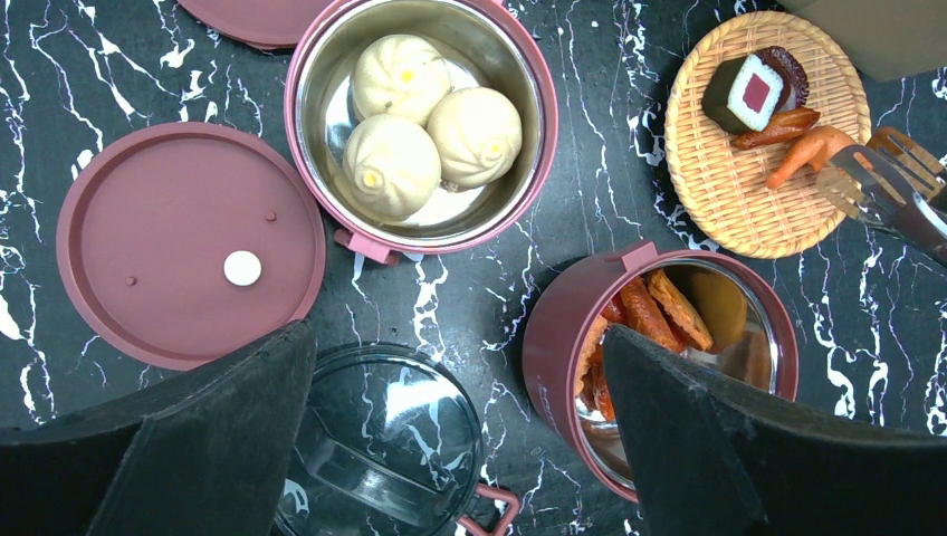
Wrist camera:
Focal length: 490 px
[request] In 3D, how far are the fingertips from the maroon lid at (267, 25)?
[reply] around 244 mm
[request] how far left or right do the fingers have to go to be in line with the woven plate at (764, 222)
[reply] 229 mm to the right
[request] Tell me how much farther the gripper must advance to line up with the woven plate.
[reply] around 179 mm
